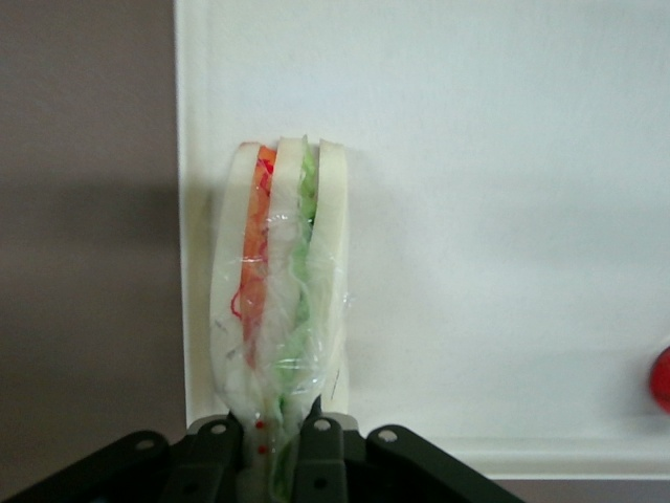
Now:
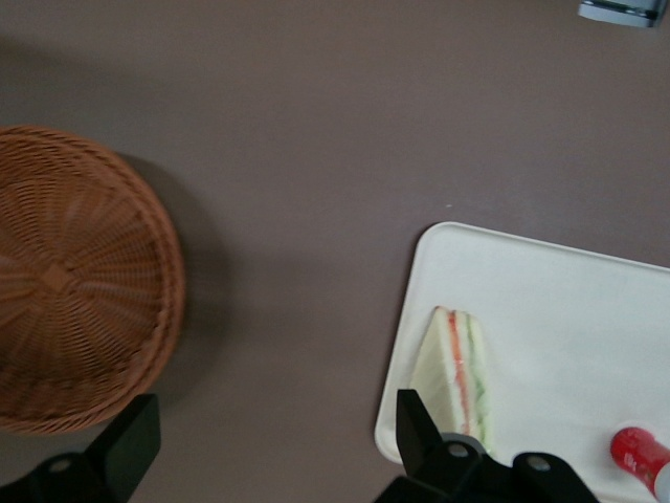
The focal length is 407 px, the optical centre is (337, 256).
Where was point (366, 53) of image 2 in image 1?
out of view
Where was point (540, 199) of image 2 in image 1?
out of view
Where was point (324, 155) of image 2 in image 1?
out of view
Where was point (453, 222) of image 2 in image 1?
out of view
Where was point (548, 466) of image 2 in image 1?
on the gripper
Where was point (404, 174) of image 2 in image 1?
out of view
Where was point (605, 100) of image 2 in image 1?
out of view
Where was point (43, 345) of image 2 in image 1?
out of view
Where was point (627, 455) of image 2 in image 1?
out of view
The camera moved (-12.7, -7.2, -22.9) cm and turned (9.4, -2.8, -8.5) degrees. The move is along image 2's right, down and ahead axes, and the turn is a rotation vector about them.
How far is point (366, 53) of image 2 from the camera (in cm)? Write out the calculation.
Same point in image 1: out of view, so can't triangulate
Depth by eye: about 41.8 cm
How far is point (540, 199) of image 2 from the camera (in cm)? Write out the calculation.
Same point in image 1: out of view, so can't triangulate
Depth by eye: about 42.4 cm
